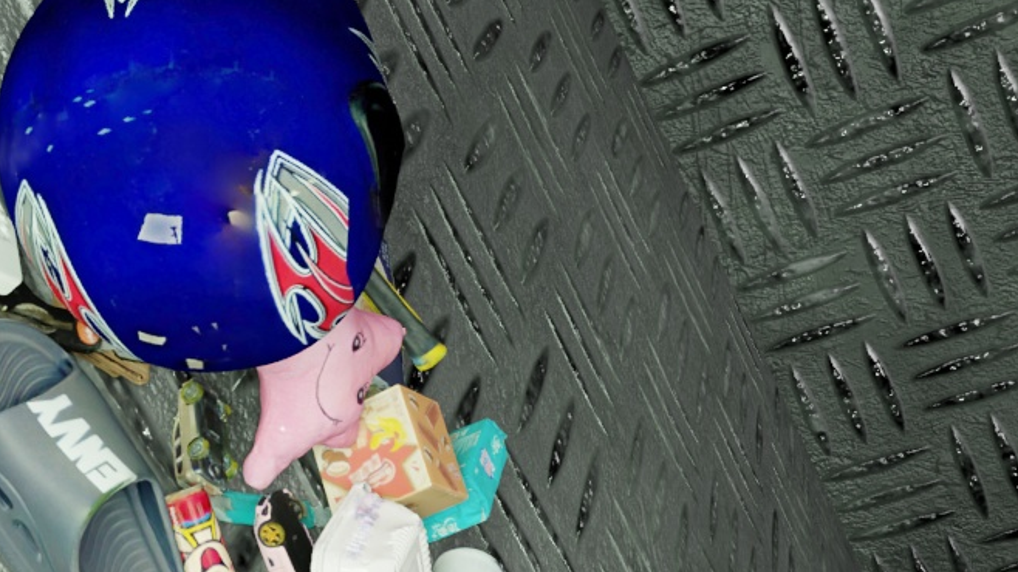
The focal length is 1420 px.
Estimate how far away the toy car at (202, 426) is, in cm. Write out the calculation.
Edge pixels: (190, 375), (190, 485)
Physical size across the view ≈ 8.0 cm
Size in pixels = 485 - 375 = 110 px
Depth = focal length × physical size / size in pixels = 1420 × 8.0 / 110 = 103.3 cm
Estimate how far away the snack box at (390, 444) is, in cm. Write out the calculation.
Edge pixels: (313, 454), (455, 454)
Physical size across the view ≈ 11.9 cm
Size in pixels = 455 - 313 = 142 px
Depth = focal length × physical size / size in pixels = 1420 × 11.9 / 142 = 119.0 cm
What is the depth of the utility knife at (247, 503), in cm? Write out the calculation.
Edge pixels: (211, 504), (328, 518)
Physical size across the view ≈ 9.3 cm
Size in pixels = √((328 - 211)² + (518 - 504)²) = 118 px
Depth = focal length × physical size / size in pixels = 1420 × 9.3 / 118 = 111.9 cm
